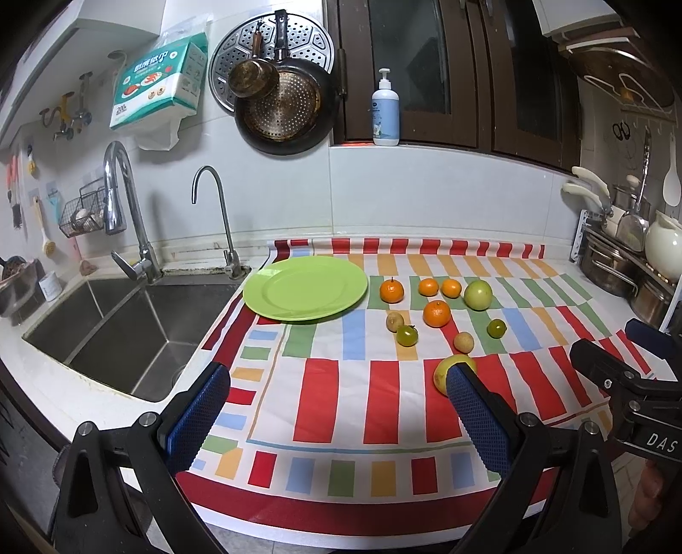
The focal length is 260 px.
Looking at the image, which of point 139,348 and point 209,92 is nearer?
point 209,92

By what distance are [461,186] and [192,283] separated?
676 mm

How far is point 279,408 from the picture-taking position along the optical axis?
0.260 metres

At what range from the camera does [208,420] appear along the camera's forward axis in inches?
3.21

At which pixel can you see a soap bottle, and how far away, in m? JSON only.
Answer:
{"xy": [386, 111], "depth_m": 0.459}

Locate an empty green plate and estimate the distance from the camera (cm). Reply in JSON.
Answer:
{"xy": [305, 294], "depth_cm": 45.6}

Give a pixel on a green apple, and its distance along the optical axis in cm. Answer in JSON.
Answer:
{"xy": [478, 295], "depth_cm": 37.8}

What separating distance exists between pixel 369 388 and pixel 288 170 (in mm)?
481

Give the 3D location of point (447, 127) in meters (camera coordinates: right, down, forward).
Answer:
(0.269, -0.399, 0.513)

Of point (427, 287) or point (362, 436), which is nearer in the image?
point (362, 436)

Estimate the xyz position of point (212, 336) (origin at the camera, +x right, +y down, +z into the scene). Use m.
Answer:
(-0.195, 0.073, 0.368)

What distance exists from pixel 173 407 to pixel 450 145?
0.699 m

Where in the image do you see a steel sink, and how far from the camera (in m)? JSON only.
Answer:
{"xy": [115, 337], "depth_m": 0.464}

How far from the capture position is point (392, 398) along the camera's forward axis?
0.876 feet

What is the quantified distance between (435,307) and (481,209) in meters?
0.358

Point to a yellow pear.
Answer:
(443, 371)

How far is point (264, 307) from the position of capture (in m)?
0.406

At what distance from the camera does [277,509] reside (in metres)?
0.161

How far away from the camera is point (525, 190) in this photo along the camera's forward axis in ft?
1.655

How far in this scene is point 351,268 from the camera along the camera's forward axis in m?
0.507

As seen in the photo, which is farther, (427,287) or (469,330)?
(427,287)

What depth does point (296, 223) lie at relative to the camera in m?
0.605
